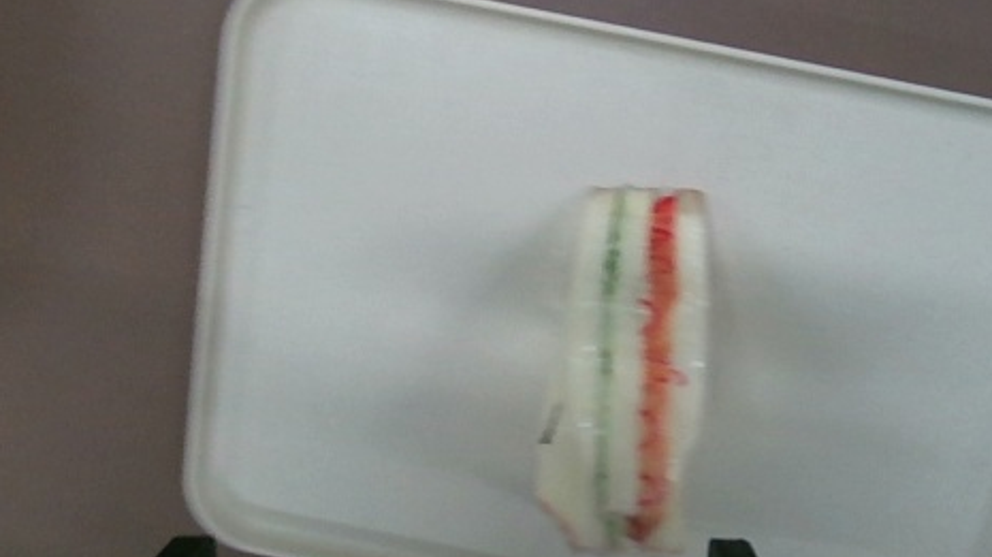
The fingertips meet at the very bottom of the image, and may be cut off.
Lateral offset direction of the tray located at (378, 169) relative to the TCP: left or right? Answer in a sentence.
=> The answer is left.
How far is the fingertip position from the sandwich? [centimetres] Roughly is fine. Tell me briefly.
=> Around 14 cm to the sandwich.
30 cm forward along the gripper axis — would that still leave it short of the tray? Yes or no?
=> no
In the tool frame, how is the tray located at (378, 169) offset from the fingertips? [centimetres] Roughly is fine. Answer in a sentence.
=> The gripper should go 5 cm to the left, 7 cm up and 21 cm forward.
